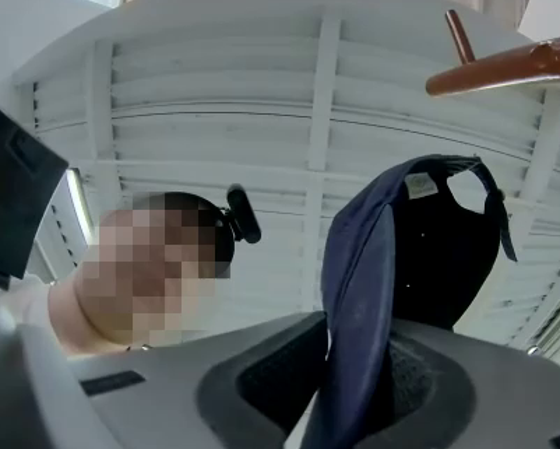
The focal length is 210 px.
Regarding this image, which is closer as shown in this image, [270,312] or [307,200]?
[307,200]

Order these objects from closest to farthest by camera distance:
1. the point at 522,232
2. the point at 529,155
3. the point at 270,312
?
the point at 529,155 < the point at 522,232 < the point at 270,312

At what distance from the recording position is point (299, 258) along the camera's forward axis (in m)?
1.895

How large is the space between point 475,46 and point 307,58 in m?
1.154

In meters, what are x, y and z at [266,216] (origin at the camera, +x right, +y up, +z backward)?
(-0.117, 0.069, -1.782)

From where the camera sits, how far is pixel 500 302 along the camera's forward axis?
1.731 m

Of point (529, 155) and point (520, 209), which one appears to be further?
point (520, 209)

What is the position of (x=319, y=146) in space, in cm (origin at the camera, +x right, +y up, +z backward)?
(23.9, 50.7, -129.0)

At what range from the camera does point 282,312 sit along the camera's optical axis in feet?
7.479

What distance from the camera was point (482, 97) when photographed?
942 mm

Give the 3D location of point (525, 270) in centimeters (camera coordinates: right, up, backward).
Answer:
(290.7, -66.0, -145.0)

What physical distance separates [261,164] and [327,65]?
841 millimetres

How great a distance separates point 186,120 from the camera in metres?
1.570

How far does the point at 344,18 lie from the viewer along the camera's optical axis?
0.909 m

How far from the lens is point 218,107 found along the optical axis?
1467 mm

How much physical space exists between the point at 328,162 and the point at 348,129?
0.282m

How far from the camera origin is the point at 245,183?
5.555 feet

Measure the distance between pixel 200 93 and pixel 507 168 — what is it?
2638 millimetres

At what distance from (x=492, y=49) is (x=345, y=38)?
101.7 cm

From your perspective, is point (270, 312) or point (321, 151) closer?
point (321, 151)

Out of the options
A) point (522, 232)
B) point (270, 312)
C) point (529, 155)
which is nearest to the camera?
point (529, 155)

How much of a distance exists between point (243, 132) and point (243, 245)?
3.215ft

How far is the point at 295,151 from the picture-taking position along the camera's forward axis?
58.82 inches
